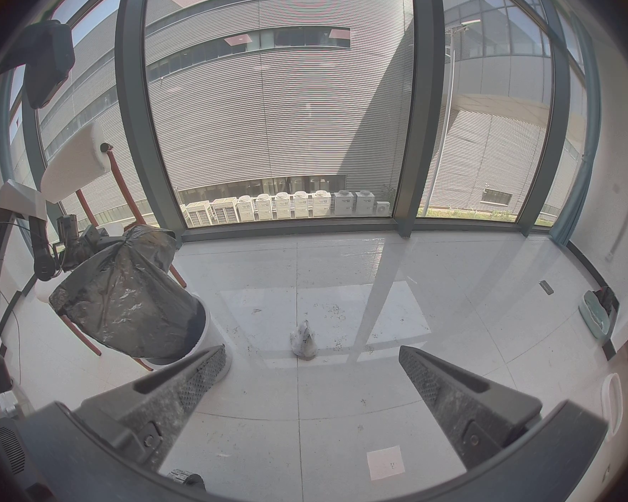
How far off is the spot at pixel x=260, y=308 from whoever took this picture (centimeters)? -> It's 71.1 cm away.
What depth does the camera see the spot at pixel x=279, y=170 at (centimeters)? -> Somewhere near 98.4 cm.
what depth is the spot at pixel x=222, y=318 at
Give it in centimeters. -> Maybe 66.7 cm.
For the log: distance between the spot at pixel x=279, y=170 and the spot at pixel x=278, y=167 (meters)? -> Roughly 0.016 m in a straight line.
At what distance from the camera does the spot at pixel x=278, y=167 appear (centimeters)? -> I'd estimate 97.6 cm.
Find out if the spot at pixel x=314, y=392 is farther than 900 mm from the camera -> No
